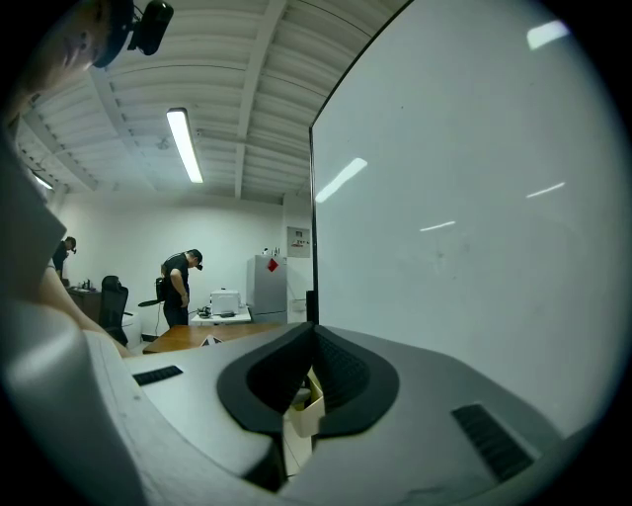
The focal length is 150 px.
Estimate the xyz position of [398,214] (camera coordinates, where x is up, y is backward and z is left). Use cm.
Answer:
(4.8, -17.2, -10.5)

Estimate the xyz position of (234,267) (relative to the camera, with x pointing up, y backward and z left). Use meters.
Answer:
(-0.241, -2.287, 1.330)

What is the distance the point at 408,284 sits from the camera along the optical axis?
0.517ft

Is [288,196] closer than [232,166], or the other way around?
[232,166]

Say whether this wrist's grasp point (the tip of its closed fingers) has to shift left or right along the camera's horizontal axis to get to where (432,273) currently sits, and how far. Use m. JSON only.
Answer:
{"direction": "right", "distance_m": 0.130}

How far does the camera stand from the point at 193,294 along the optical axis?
1935 mm

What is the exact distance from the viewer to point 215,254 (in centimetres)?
218.9

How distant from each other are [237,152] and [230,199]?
3.668ft

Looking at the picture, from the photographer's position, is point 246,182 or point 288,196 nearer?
point 246,182

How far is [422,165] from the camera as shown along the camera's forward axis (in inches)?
5.40

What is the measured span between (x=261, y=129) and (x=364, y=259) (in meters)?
1.964

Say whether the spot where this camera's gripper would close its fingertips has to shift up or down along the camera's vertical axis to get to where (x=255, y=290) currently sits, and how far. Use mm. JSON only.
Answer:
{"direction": "down", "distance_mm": 441}

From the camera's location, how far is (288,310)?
237.7cm

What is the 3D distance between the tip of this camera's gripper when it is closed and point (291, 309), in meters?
2.498

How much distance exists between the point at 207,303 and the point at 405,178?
2743 millimetres

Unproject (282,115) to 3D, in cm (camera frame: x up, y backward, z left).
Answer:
(145.4, -123.1, 34.0)

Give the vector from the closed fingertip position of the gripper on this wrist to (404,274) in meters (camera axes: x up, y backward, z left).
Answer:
(0.027, -0.057, -0.114)

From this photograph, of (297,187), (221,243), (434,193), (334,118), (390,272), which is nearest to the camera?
(434,193)

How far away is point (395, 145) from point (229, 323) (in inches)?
66.61

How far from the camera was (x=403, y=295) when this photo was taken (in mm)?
163

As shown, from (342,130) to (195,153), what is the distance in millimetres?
1779

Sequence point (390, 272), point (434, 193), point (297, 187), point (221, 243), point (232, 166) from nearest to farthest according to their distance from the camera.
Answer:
point (434, 193), point (390, 272), point (232, 166), point (221, 243), point (297, 187)

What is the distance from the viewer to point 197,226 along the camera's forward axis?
2106 mm

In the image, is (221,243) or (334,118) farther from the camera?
(221,243)

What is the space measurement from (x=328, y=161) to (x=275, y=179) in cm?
233.9

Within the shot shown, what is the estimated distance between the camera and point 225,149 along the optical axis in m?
1.569

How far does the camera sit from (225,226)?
7.581ft
